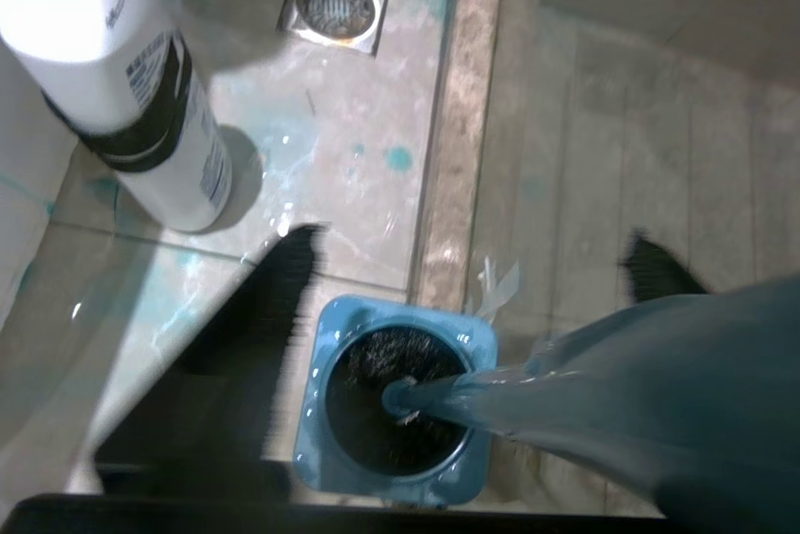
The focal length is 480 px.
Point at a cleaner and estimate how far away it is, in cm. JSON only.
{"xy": [101, 50], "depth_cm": 21.7}
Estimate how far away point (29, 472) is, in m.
0.349
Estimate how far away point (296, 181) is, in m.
0.455
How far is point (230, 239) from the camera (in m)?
0.427
